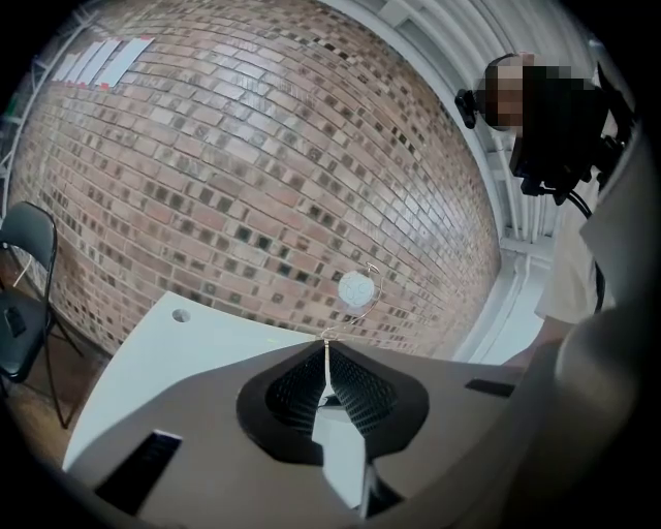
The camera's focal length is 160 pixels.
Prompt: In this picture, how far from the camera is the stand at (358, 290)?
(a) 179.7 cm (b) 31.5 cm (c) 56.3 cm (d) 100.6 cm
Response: c

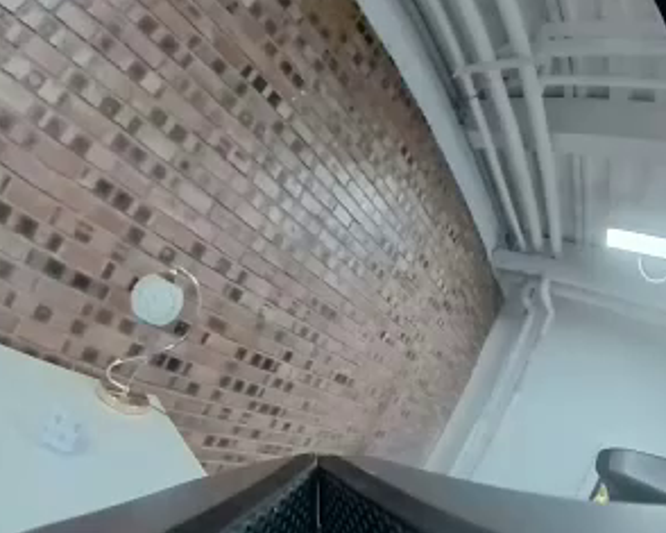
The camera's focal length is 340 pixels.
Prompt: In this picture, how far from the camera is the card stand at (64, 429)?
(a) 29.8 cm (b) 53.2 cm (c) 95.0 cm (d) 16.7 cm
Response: b

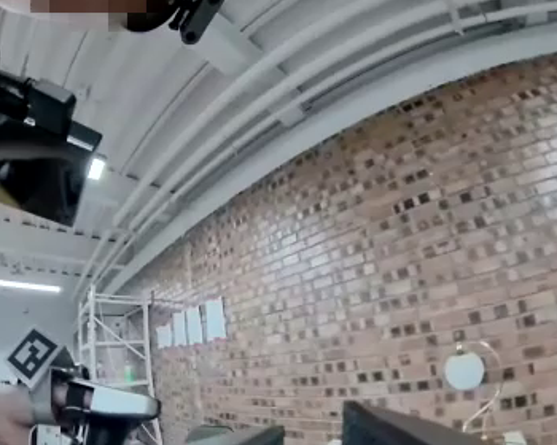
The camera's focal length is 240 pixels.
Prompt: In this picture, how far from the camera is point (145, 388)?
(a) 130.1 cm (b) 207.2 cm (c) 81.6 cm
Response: b

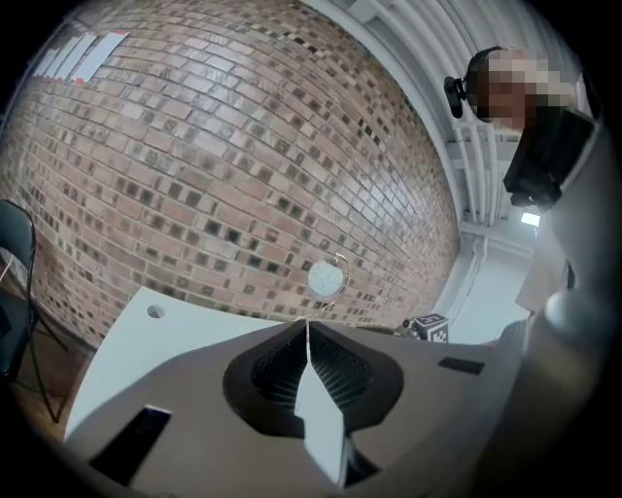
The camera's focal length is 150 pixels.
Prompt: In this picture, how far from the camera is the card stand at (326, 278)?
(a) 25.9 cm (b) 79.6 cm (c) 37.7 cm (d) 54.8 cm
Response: d

